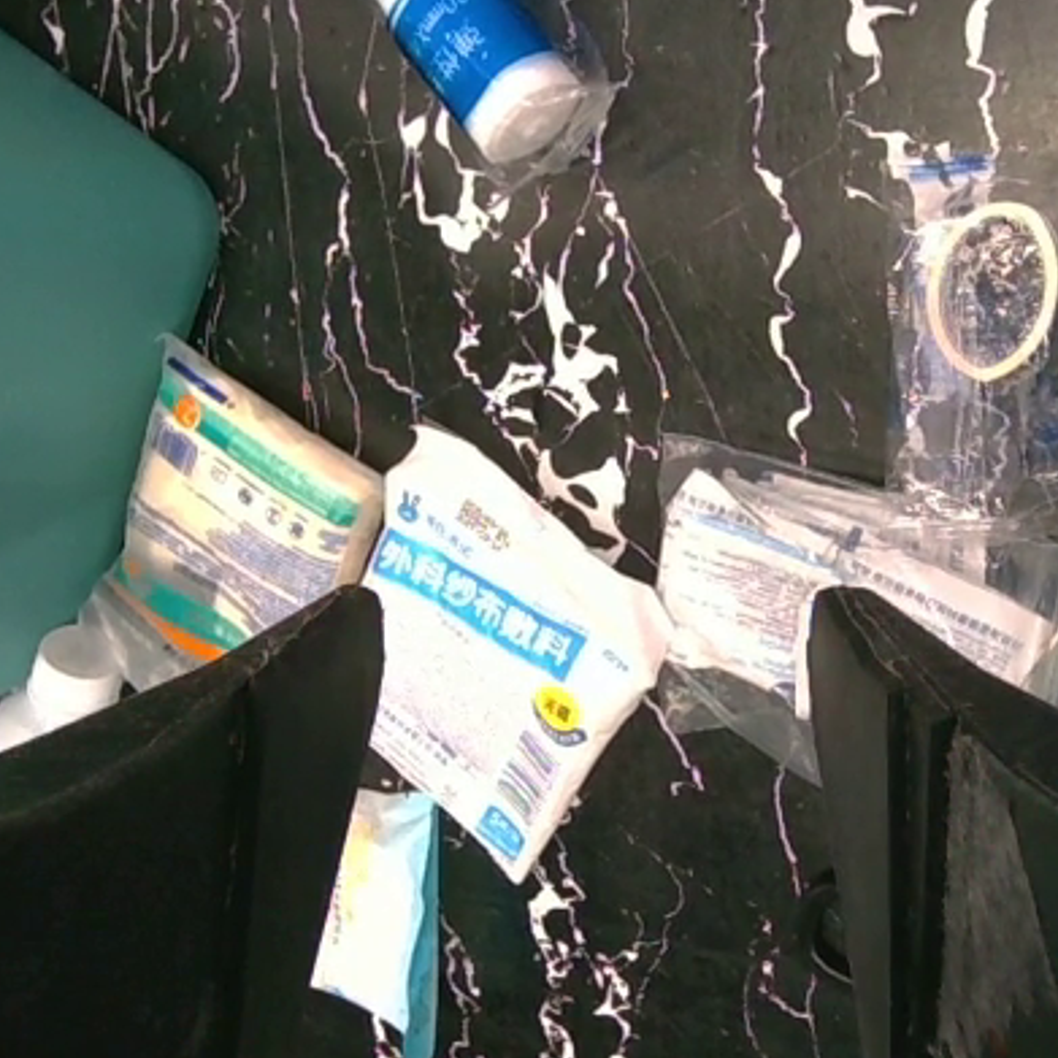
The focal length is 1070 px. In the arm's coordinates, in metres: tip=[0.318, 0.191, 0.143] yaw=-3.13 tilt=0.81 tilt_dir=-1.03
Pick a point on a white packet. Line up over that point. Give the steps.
White packet: at (526, 650)
Going straight down, the gripper lands at: (851, 462)
Offset right in the image ≈ -0.078 m
Offset up in the image ≈ -0.054 m
Image right, in the arm's axes = (cos(yaw), sin(yaw)) = (cos(-3.13), sin(-3.13)) = (-1.000, -0.012)
Image up, in the arm's axes = (-sin(yaw), cos(yaw)) = (0.012, -1.000)
Move = offset right × image right + offset up × image up = -0.078 × (-1.000, -0.012) + (-0.054) × (0.012, -1.000) = (0.077, 0.055) m
Goal = tip + move = (0.318, 0.191) + (0.077, 0.055) = (0.395, 0.246) m
Length of the move = √(0.077² + 0.055²) = 0.095 m
Lined up to begin with (within 0.02 m)? 0.095 ≥ 0.02, so no
